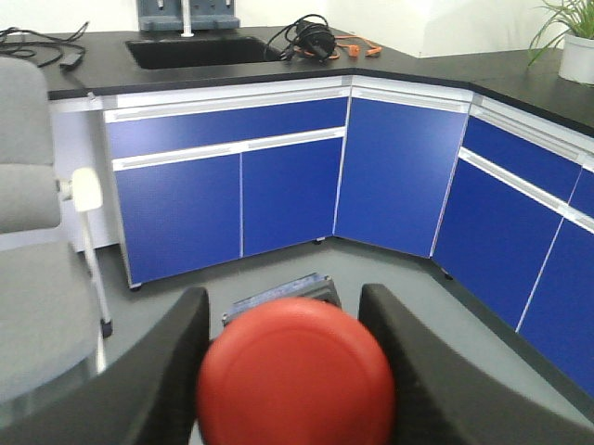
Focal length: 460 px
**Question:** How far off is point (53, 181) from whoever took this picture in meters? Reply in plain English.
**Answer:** About 1.10 m from the camera.

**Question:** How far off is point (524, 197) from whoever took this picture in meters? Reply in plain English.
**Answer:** About 1.31 m from the camera.

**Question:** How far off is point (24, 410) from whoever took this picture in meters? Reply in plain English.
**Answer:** About 1.15 m from the camera.

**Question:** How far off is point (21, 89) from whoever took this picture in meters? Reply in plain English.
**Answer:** About 1.03 m from the camera.

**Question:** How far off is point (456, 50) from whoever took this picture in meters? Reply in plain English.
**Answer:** About 1.71 m from the camera.

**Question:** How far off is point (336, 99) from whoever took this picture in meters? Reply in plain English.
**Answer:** About 1.54 m from the camera.

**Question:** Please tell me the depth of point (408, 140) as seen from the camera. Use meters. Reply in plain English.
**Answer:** Close to 1.55 m.

